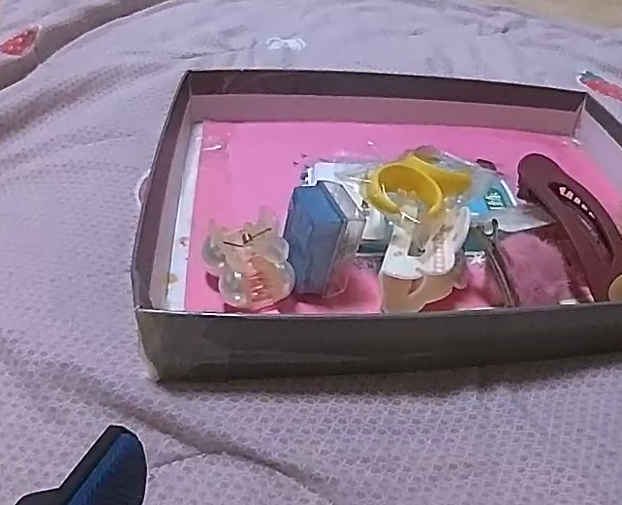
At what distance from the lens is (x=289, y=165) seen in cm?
36.4

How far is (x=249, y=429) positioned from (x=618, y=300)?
165mm

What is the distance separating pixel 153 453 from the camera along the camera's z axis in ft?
0.69

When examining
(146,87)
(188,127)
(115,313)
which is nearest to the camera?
(115,313)

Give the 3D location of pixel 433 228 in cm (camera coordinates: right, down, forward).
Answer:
(5.7, -1.1, 27.3)

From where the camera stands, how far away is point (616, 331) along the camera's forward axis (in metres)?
0.25

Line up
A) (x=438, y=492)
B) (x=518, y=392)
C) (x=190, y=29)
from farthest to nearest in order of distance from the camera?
1. (x=190, y=29)
2. (x=518, y=392)
3. (x=438, y=492)

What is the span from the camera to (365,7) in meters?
0.62

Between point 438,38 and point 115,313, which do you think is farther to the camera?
point 438,38

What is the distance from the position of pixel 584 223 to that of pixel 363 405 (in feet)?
0.50

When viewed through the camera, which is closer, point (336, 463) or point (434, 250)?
point (336, 463)

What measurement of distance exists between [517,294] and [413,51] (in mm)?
339

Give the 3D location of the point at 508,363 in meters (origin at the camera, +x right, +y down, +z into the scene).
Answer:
(0.087, 0.049, 0.250)

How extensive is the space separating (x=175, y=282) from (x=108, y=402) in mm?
75

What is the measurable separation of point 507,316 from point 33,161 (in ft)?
0.96

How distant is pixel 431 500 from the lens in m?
0.20

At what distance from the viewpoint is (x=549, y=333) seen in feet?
0.78

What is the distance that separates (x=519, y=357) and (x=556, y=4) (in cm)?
73.7

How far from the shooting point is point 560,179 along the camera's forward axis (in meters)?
0.31

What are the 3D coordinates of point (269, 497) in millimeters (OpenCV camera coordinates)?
(-16, 86, 199)

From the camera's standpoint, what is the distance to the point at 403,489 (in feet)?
0.67

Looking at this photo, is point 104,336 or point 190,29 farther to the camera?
point 190,29

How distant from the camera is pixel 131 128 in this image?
377mm
